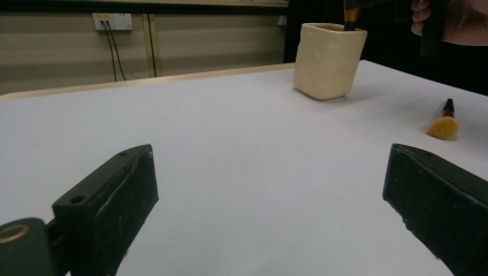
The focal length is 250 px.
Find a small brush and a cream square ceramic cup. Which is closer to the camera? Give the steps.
Small brush: pixel (444, 127), depth ≈ 32.5 cm
Cream square ceramic cup: pixel (330, 46), depth ≈ 36.2 cm
Depths: 32.5 < 36.2
Answer: small brush
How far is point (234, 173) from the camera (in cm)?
24.5
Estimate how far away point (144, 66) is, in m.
1.456
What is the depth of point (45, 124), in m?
0.298
